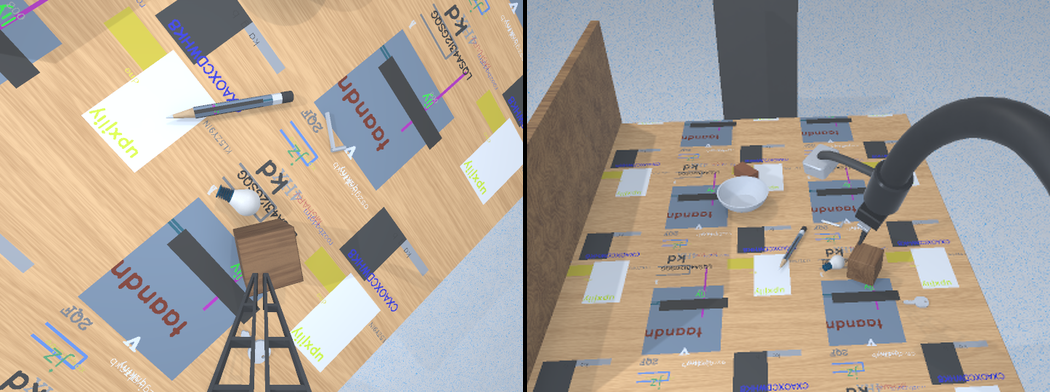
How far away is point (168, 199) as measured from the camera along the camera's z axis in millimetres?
223

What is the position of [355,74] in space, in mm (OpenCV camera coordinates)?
(105, -136, 257)

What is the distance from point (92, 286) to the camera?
0.214 metres

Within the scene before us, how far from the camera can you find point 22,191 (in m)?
0.199

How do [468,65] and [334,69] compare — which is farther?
[468,65]

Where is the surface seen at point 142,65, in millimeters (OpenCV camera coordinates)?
(-110, -122, 212)

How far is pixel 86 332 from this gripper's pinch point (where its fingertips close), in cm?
18.9

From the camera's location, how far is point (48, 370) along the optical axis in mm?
210

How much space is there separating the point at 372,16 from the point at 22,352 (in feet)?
1.588

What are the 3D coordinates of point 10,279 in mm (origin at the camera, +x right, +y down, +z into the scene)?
(-219, 73, 200)

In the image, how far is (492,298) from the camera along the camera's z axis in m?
1.372

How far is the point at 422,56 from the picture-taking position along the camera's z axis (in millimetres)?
273

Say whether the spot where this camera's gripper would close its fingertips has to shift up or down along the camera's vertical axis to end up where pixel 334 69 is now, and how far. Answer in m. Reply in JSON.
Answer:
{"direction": "up", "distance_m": 0.193}

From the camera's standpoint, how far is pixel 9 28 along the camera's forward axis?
190 millimetres

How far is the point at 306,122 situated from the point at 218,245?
0.160 m

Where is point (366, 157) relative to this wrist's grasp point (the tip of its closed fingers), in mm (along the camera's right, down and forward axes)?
(122, -98, 110)

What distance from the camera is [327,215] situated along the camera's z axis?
0.851 ft

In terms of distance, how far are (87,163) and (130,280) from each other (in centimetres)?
11.6

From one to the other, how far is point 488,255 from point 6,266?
196.2cm

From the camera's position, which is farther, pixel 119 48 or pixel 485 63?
pixel 485 63

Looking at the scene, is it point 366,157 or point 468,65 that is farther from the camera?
point 468,65

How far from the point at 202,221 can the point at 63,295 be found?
0.139 meters

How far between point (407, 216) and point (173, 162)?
27.7 cm

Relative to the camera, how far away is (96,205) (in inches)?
8.30

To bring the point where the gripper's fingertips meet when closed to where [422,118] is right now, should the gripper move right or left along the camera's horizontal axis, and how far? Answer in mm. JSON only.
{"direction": "right", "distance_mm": 197}
